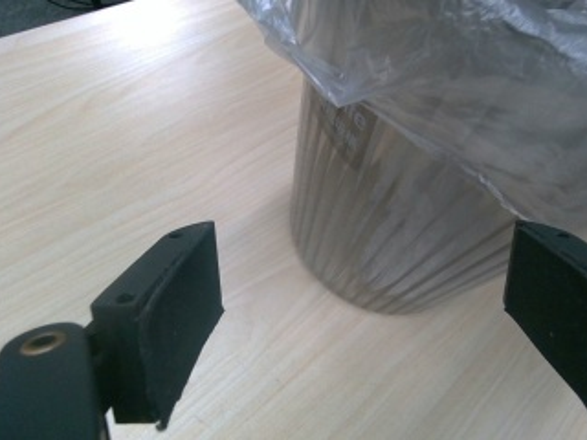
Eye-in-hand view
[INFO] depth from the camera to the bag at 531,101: 97 mm
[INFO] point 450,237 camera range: 182 mm
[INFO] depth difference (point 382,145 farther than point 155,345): 84 mm
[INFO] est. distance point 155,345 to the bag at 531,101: 103 mm
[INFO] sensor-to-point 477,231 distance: 171 mm
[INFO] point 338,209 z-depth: 217 mm
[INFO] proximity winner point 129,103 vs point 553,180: point 553,180
